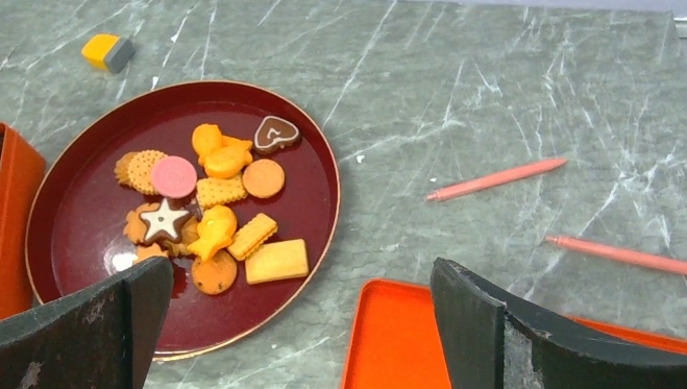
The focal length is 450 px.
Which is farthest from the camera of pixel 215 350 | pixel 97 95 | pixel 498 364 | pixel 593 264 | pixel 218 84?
pixel 97 95

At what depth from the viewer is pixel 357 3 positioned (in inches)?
23.41

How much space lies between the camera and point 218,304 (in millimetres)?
389

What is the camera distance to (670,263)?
0.40m

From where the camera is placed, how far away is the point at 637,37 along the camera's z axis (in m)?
0.54

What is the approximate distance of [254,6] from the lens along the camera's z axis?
60.1cm

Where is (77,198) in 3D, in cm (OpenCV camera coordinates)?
(-27.7, 0.4, 45.2)

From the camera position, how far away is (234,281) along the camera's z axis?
15.72 inches

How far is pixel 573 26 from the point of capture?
1.825ft

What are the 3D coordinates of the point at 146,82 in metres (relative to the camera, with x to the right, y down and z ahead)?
(-0.239, -0.135, 0.538)

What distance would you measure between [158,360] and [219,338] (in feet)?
0.17

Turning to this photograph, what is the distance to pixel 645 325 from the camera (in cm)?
37.3

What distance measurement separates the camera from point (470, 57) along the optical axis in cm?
53.7

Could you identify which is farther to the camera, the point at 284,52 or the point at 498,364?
the point at 284,52

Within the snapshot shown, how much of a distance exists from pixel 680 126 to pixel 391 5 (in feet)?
1.14

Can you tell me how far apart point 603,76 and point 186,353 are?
51.1cm

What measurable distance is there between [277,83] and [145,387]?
345 millimetres

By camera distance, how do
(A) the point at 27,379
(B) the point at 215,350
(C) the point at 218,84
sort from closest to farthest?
(A) the point at 27,379
(B) the point at 215,350
(C) the point at 218,84

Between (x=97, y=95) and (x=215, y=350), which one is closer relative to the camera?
(x=215, y=350)

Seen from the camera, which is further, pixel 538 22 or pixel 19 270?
pixel 538 22

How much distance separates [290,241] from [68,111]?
33.2cm

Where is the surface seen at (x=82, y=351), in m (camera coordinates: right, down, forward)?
(-0.055, 0.033, 0.090)

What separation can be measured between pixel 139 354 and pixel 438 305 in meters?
0.09
